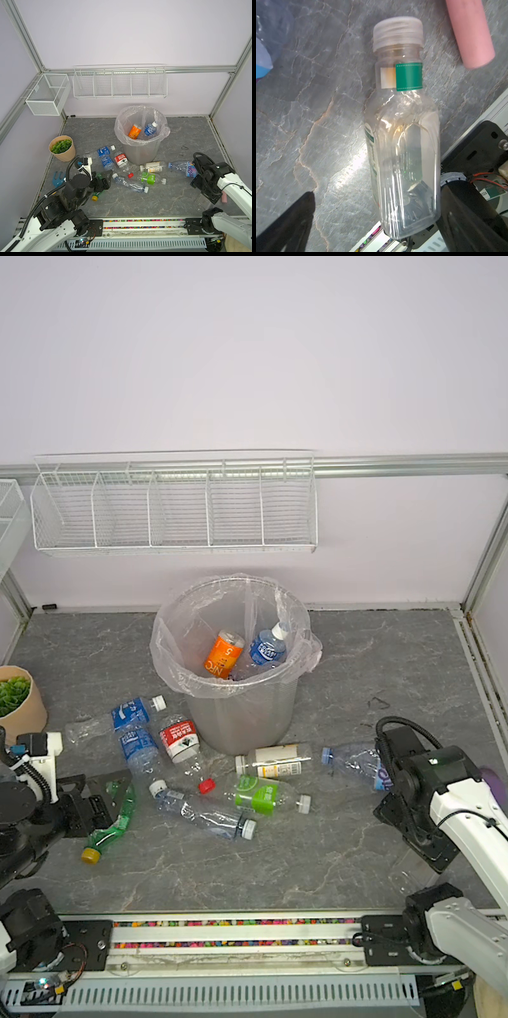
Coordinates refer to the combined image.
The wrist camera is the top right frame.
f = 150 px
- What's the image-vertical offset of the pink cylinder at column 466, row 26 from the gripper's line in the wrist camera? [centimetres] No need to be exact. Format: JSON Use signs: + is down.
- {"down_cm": -9}
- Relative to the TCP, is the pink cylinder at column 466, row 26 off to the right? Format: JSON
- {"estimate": true}
